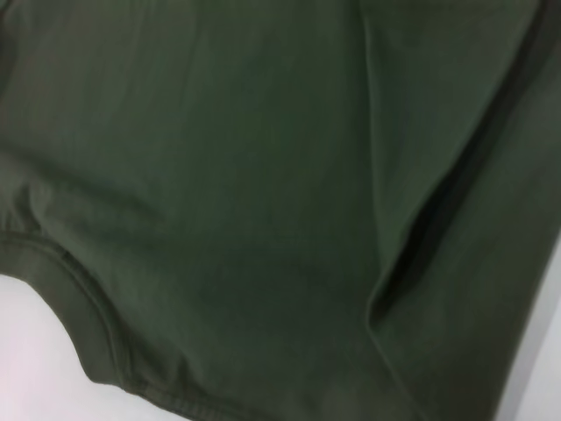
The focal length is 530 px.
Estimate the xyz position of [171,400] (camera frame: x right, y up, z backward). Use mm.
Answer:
(-62, -103, -292)

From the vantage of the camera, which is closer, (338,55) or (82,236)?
(338,55)

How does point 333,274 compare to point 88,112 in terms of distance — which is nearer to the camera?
point 333,274

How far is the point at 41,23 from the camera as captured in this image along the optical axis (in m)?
0.38

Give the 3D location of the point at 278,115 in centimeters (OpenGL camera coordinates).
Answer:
(-0.4, 5.0, -27.2)

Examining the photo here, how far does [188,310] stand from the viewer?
0.28 metres

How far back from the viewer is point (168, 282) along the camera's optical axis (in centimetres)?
28.6

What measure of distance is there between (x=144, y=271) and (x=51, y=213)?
84 millimetres

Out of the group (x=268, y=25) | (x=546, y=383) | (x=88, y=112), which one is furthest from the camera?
(x=88, y=112)

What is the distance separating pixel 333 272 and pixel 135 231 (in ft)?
0.40

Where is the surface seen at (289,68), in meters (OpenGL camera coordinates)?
(0.002, 0.073, -0.270)

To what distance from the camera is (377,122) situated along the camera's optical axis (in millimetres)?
249

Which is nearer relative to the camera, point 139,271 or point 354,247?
point 354,247

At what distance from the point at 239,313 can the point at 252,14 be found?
15.9 centimetres

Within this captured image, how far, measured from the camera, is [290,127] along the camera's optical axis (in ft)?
0.89

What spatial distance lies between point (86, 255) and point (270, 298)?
0.403 feet

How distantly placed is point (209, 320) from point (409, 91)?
0.15 metres

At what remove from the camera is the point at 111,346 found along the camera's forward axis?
0.31 m

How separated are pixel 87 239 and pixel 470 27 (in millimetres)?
236

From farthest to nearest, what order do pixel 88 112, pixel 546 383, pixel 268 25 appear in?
1. pixel 88 112
2. pixel 268 25
3. pixel 546 383

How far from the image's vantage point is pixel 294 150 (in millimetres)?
270

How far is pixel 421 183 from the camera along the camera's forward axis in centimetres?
23.6

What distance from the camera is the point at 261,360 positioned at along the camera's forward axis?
0.26 meters
